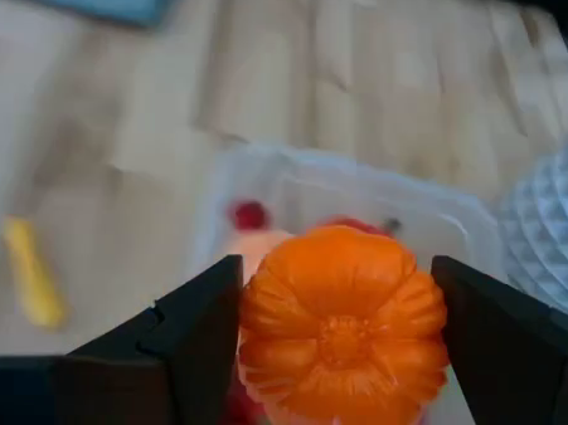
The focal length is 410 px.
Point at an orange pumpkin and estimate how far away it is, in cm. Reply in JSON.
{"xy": [344, 312], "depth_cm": 8.9}
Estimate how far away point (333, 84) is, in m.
0.361
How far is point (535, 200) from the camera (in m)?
0.279
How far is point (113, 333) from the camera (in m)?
0.064
